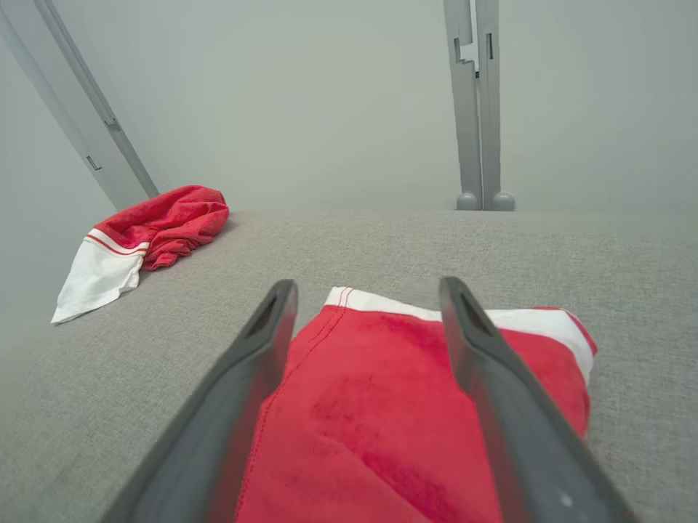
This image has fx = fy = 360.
(1) Does the red fabric at (175, 220) measure wider than 30 cm across? Yes or no?
Solution: no
